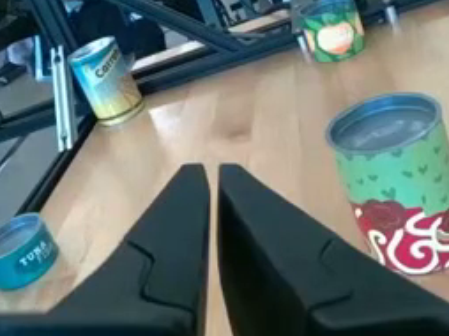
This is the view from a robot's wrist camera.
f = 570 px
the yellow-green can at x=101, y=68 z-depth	28.7 inches
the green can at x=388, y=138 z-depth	12.3 inches
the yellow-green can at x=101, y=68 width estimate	2.6 inches
